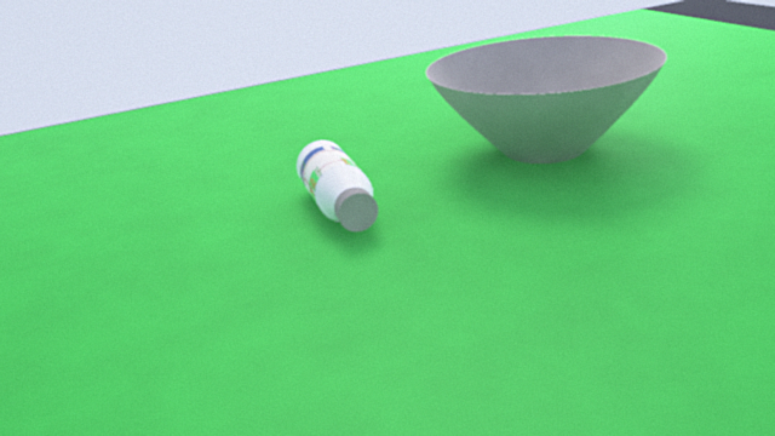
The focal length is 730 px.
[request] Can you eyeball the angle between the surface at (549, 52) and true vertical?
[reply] Roughly 33°.
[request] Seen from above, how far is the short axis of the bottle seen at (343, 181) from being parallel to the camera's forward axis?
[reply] Roughly 72°.
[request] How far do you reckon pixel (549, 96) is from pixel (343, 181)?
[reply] Roughly 16.5 centimetres.
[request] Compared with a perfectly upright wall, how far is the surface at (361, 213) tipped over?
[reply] Roughly 0°.
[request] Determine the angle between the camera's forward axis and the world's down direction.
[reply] Roughly 65°.
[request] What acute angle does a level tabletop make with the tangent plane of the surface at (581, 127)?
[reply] Roughly 50°.
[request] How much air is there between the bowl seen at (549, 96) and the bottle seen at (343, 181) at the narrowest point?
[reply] Roughly 9.4 centimetres.
